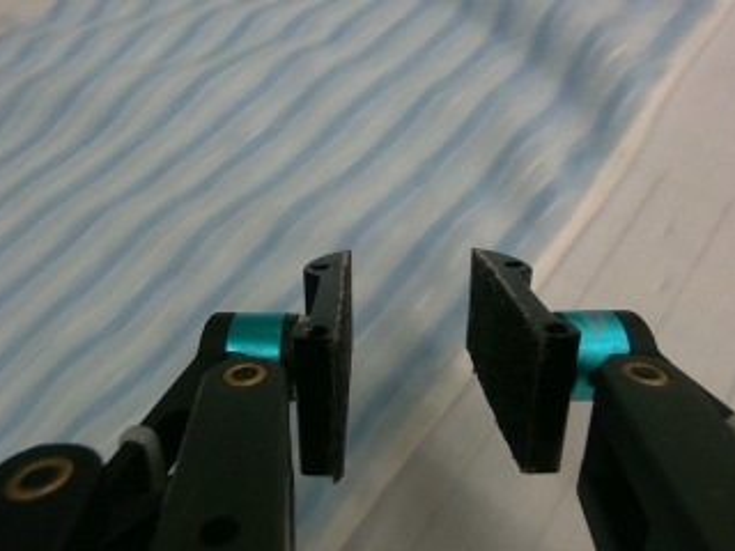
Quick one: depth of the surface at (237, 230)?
Close to 15.6 cm.
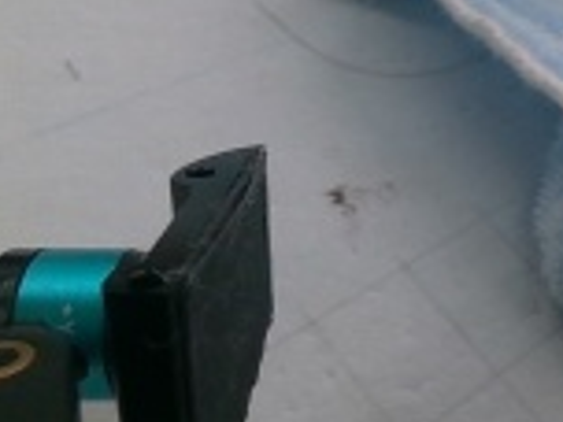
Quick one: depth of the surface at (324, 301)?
Close to 13.2 cm.
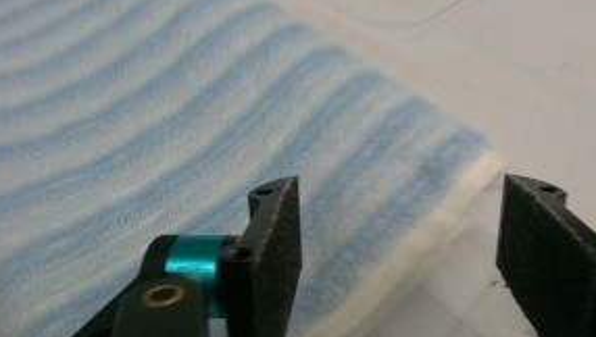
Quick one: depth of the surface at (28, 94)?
Close to 19.4 cm.
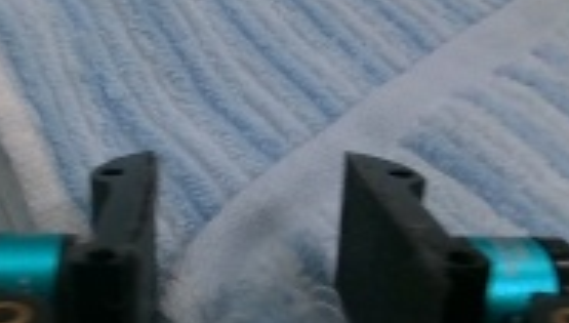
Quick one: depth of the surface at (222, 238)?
Close to 10.8 cm.
